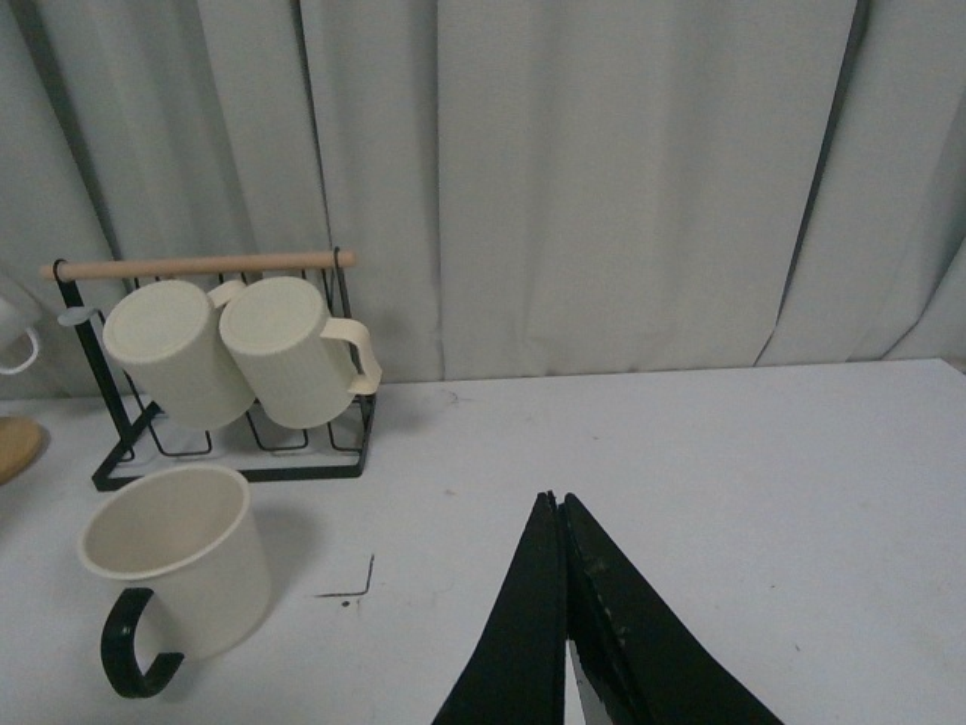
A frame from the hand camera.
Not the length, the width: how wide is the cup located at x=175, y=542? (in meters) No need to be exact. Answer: 0.08 meters
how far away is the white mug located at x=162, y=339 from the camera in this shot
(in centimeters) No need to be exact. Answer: 41 centimeters
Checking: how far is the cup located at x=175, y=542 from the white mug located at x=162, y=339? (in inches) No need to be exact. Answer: 6 inches
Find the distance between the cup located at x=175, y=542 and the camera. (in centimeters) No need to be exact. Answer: 40 centimeters
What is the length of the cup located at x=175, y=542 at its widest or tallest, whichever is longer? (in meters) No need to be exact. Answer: 0.12 meters
